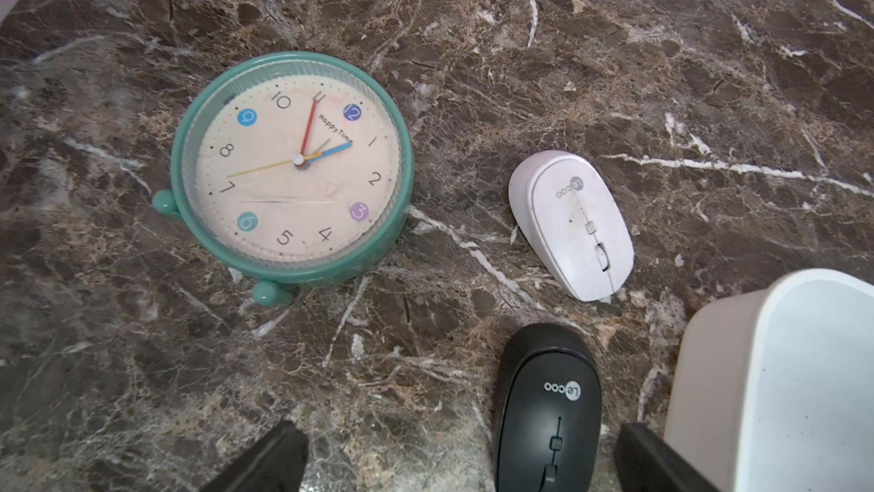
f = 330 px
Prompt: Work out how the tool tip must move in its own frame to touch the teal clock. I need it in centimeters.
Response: left 9.1 centimeters, then up 4.6 centimeters, then forward 12.1 centimeters

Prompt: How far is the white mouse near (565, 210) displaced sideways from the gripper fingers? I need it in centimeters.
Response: right 6.4 centimeters

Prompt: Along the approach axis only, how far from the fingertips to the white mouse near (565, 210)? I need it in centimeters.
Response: 12.9 centimeters

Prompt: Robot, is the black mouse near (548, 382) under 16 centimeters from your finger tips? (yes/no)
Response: yes

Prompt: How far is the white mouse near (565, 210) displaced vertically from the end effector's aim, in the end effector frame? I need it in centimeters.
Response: up 1.7 centimeters

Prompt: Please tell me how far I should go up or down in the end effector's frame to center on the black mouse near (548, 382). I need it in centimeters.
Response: down 5.2 centimeters

